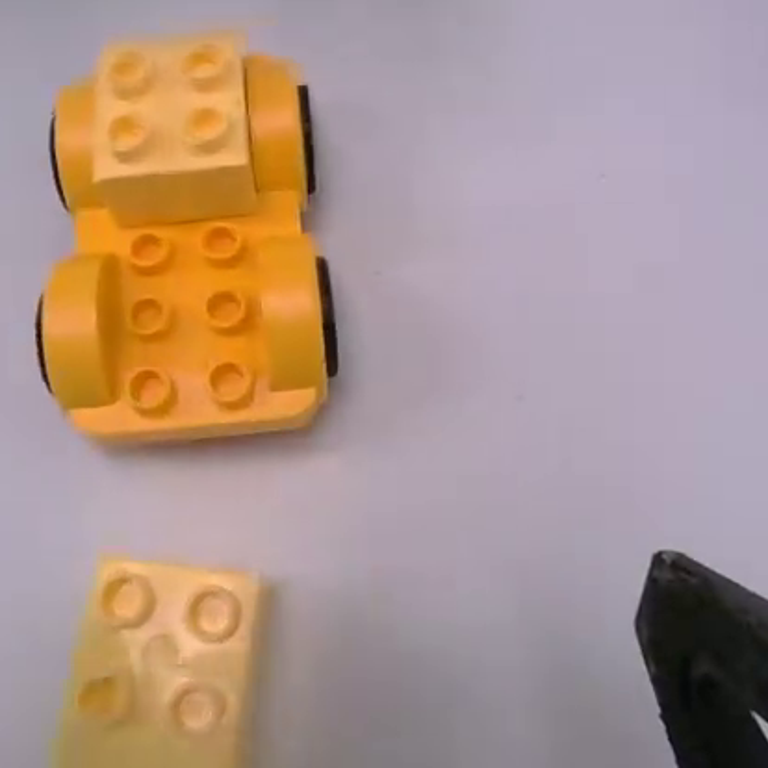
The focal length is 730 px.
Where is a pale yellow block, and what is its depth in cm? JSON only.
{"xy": [173, 127], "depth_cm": 14.8}
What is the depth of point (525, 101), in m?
0.195
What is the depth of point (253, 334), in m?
0.147
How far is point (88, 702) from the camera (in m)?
0.122
